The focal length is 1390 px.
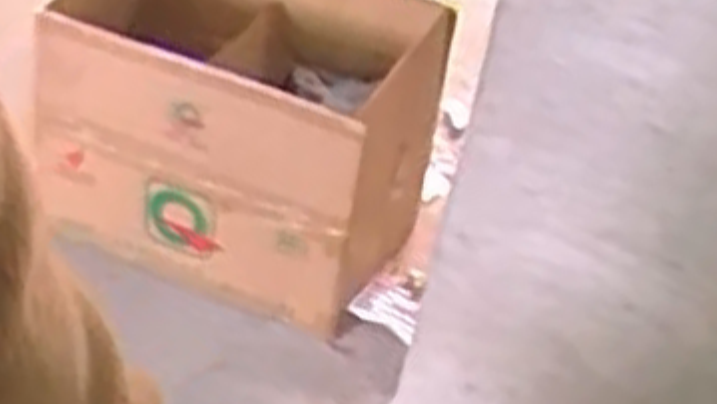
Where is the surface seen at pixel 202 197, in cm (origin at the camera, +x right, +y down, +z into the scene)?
(-16.5, -0.6, 146.5)

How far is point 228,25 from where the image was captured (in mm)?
1616

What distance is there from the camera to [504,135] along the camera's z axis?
3.828 ft

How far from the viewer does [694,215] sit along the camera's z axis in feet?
3.636

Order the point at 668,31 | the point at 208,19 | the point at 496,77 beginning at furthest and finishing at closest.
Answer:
the point at 208,19
the point at 496,77
the point at 668,31

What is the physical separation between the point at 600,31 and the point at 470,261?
0.273 metres

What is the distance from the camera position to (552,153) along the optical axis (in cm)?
115.1

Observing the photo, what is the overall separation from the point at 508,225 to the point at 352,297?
0.371 meters

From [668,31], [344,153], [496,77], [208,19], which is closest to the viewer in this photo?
[668,31]

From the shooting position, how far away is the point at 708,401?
3.847ft

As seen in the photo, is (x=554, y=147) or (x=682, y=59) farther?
(x=554, y=147)

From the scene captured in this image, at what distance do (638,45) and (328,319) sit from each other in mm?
553

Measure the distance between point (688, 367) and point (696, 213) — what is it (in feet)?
0.469

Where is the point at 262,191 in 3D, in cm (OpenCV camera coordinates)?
(-9.8, -1.1, 142.3)

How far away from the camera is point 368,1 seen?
156.9cm

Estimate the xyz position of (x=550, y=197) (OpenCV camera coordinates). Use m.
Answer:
(0.157, -0.003, 1.175)

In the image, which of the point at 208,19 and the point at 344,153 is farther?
the point at 208,19

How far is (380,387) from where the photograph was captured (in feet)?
4.783

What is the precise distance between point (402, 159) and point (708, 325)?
435 millimetres

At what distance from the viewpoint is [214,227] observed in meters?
1.478

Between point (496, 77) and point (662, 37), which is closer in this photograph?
point (662, 37)

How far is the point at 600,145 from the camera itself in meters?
1.119

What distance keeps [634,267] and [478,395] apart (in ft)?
0.765
